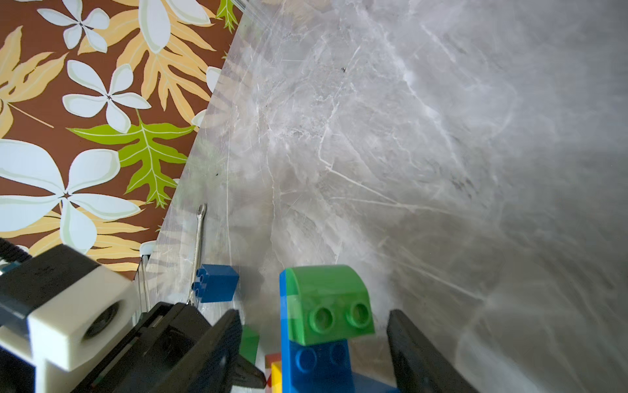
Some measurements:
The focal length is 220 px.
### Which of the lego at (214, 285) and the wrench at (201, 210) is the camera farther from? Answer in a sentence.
Checking the lego at (214, 285) against the wrench at (201, 210), the farther from the camera turns out to be the wrench.

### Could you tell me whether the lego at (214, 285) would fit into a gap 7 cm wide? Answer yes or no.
yes

